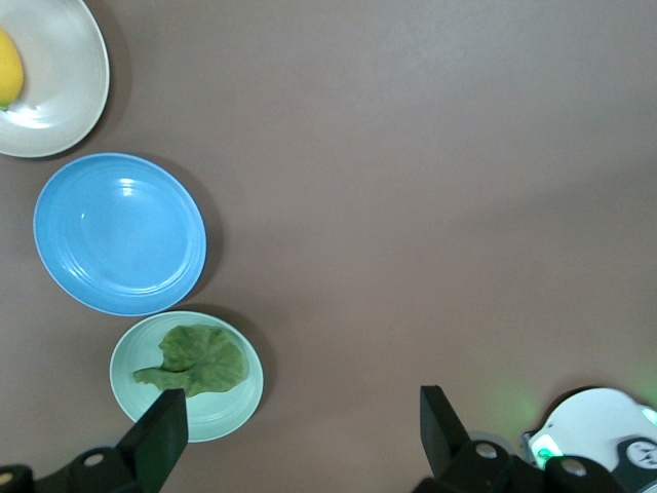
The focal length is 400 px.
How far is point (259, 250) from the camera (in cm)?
50.0
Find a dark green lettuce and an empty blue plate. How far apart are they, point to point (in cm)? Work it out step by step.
Dark green lettuce: pixel (196, 362), depth ≈ 52.7 cm
Empty blue plate: pixel (119, 232), depth ≈ 48.0 cm
Difference across the image ≈ 18.7 cm
Depth difference = 52.7 − 48.0 = 4.7 cm
Total distance = √(difference across the image² + depth difference²) = √(18.7² + 4.7²) = 19.3 cm
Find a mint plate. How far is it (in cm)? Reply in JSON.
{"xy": [247, 394], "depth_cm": 53.9}
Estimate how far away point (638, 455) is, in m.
0.48
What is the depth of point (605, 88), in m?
0.46
